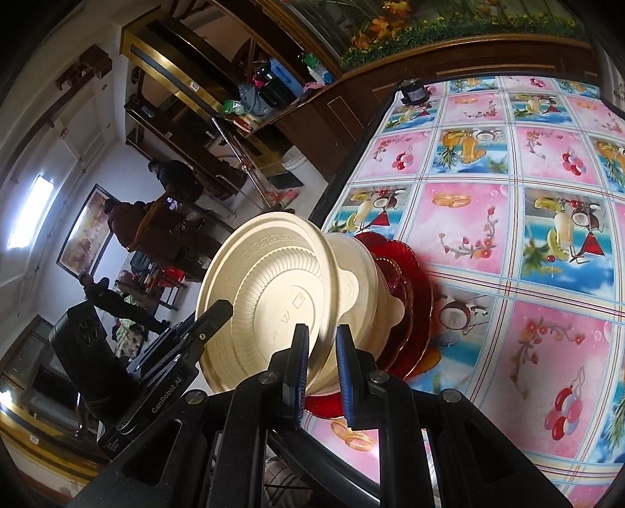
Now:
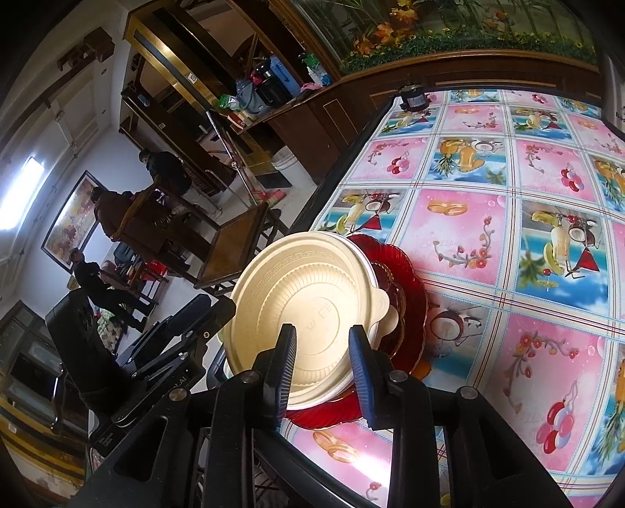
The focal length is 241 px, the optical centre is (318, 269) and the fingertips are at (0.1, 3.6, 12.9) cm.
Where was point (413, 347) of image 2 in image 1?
[421, 338]
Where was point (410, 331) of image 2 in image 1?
[418, 322]
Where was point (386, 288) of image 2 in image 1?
[394, 282]
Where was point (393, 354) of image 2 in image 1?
[402, 345]
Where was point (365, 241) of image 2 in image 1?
[373, 238]
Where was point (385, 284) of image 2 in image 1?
[393, 278]
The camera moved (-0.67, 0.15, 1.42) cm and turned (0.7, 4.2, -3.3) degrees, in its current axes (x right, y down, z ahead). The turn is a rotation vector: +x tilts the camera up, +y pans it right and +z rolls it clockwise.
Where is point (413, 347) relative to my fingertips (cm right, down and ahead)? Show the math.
In image 1: (421, 338)
Lens distortion: small
Without the rotation = (421, 338) rotated by (-0.7, -4.2, 3.3) degrees = (397, 344)
Parallax in x = 397 - 413 = -16 px
Pixels from centre = 397 - 318 = 79 px
Depth = (focal length × move right - pixels from centre × move ahead) / parallax = (241 × (-0.67) - 79 × 1.42) / (-16) = (-161.47 - 112.18) / (-16) = -273.65 / (-16) = 17.1 cm
Right of the camera ≈ 7.4 cm
Down from the camera ≈ 6.2 cm
From the fingertips = (right, down, depth) - fingertips = (7.4, 6.2, 17.1) - (0.1, 3.6, 12.9) = (7.3, 2.6, 4.2) cm
If I closed now, would that point be between the fingertips? no
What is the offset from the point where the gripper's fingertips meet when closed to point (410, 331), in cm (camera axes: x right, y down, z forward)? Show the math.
In image 1: (418, 322)
Lens distortion: small
Without the rotation = (418, 322) rotated by (-0.7, -4.2, 3.3) degrees = (395, 329)
Parallax in x = 395 - 410 = -15 px
Pixels from centre = 395 - 318 = 77 px
Depth = (focal length × move right - pixels from centre × move ahead) / parallax = (241 × (-0.67) - 77 × 1.42) / (-15) = (-161.47 - 109.34) / (-15) = -270.81 / (-15) = 18.1 cm
Right of the camera ≈ 7.4 cm
Down from the camera ≈ 5.1 cm
From the fingertips = (right, down, depth) - fingertips = (7.4, 5.1, 18.1) - (0.1, 3.6, 12.9) = (7.3, 1.5, 5.2) cm
If I closed now, would that point be between the fingertips? no
